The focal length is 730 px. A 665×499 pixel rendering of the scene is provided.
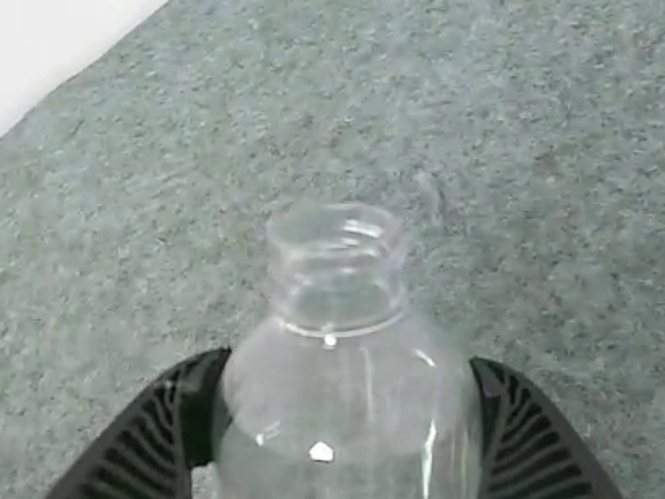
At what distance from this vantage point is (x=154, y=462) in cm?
10.3

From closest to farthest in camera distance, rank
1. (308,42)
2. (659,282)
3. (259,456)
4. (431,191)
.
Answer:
(259,456) → (659,282) → (431,191) → (308,42)

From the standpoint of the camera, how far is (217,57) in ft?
1.429

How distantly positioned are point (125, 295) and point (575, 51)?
0.245 m

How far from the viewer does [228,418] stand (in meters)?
0.118

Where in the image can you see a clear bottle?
(340, 394)

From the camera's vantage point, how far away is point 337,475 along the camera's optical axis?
0.114 m

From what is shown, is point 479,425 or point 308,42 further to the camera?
point 308,42

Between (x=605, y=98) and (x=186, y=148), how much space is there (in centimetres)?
21.7

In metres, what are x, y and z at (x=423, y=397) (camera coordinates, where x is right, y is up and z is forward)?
(0.014, -0.024, 0.115)

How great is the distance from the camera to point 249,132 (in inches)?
15.39

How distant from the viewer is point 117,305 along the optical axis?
0.358 metres

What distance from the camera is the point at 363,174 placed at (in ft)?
1.137

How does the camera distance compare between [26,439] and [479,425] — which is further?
[26,439]

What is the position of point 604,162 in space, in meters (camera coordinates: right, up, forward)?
(0.114, 0.036, 0.302)

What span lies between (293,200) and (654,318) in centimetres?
17.1

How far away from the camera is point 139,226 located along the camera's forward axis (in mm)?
382

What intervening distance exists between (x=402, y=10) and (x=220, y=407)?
32.6 centimetres
